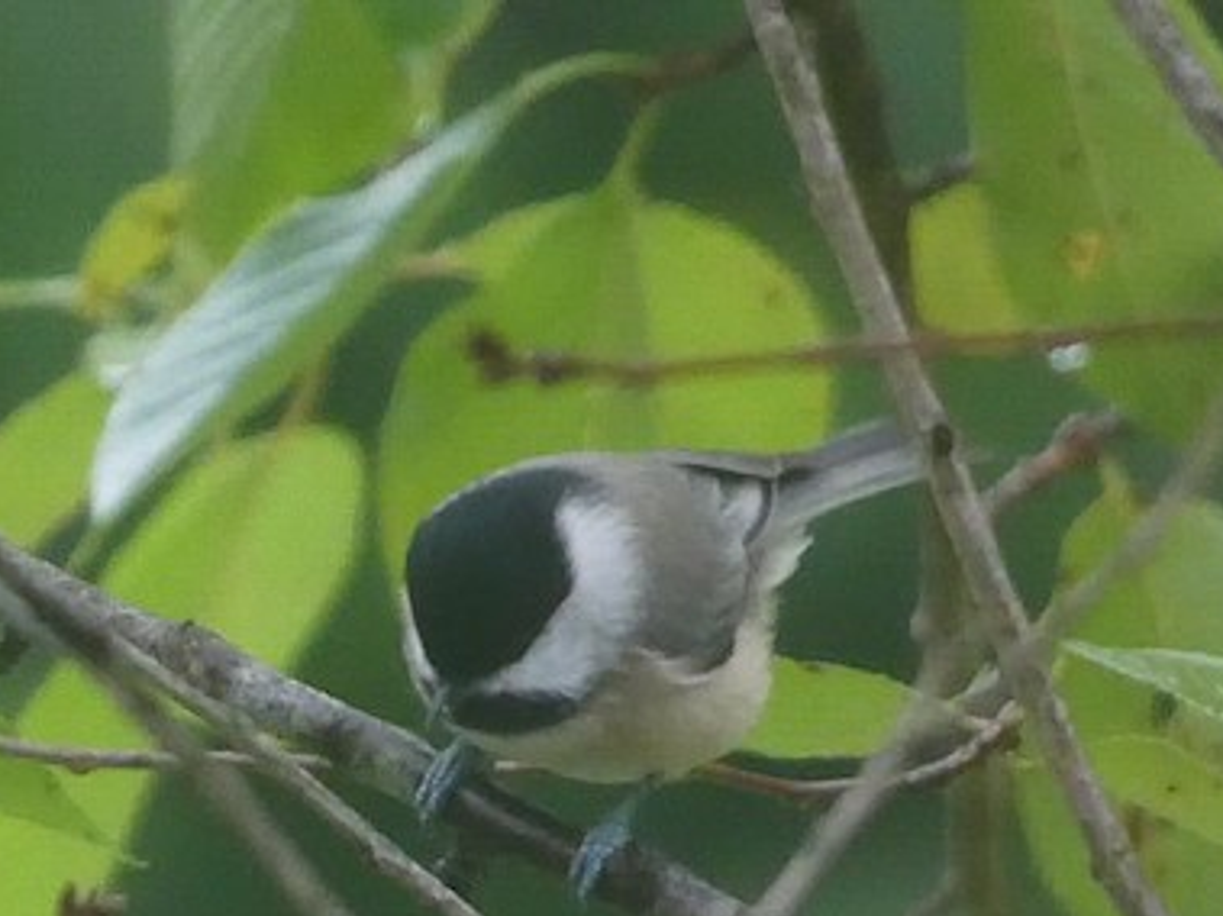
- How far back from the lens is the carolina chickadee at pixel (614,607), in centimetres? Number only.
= 75.3
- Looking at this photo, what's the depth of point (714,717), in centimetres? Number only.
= 73.6
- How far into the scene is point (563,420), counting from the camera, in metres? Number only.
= 0.594
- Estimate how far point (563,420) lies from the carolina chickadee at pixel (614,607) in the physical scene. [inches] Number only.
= 6.4
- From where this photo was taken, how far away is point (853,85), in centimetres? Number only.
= 56.9
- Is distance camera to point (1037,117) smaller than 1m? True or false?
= true
